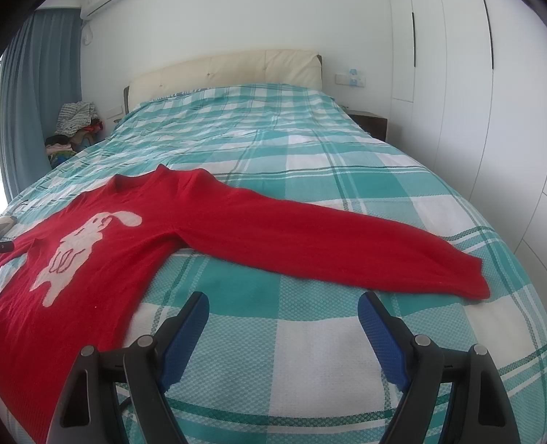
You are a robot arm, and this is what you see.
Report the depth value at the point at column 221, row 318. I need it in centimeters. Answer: 15.0 centimeters
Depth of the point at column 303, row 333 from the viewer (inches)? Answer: 5.4 inches
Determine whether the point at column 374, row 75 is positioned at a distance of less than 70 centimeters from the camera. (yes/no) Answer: no
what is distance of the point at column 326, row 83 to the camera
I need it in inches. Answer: 58.8 inches
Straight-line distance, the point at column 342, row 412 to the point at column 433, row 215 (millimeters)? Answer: 239 millimeters
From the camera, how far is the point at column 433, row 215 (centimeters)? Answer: 22.3 centimeters
